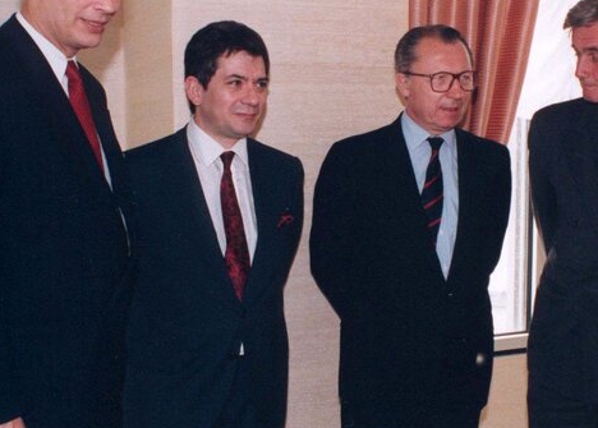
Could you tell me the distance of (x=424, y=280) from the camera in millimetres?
2185

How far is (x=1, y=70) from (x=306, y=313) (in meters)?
1.42

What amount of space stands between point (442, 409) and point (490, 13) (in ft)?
4.87

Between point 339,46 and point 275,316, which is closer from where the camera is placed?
point 275,316

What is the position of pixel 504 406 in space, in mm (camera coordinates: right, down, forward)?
(858, 808, 3267)

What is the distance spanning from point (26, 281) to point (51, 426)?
285 millimetres

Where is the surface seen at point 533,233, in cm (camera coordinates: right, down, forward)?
(104, 9, 346)

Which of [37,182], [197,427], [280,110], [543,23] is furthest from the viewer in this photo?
[543,23]

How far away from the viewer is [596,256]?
88.9 inches

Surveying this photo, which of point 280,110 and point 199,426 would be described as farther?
point 280,110

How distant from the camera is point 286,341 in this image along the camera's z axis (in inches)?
86.7

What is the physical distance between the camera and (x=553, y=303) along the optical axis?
7.72ft

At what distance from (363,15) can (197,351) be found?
1.31m

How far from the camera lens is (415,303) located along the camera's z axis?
2196 mm

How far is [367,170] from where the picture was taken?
225 centimetres

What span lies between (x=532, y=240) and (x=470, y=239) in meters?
1.36

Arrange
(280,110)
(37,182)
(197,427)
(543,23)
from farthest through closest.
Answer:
(543,23)
(280,110)
(197,427)
(37,182)

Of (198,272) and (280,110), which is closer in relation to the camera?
(198,272)

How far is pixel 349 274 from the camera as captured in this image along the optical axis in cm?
226

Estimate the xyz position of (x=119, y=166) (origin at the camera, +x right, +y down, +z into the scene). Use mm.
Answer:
(-391, -103, 1753)

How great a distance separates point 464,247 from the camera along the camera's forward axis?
2.21 metres

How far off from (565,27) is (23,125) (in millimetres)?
1686

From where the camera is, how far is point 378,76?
2711 mm
